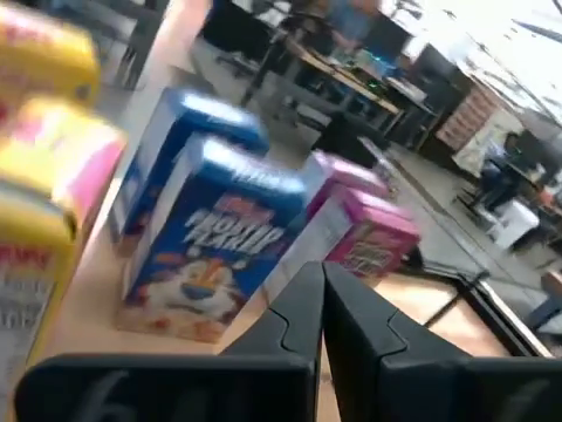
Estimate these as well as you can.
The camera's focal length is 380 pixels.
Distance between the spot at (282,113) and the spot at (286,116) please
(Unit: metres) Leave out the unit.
0.05
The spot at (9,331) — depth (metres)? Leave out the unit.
0.15
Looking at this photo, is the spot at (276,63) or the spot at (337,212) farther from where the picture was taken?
spot at (276,63)
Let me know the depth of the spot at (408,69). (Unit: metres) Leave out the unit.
3.98
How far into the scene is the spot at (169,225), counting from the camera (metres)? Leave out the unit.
0.20
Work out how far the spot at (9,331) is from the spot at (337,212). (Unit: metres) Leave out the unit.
0.20
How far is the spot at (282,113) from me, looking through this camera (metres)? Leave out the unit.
4.01
